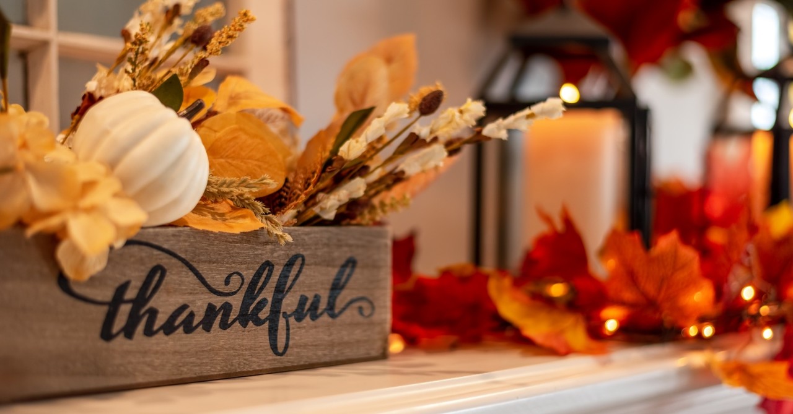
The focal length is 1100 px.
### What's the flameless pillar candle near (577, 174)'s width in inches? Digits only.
3.7

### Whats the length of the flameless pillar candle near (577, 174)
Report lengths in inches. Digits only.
5.8

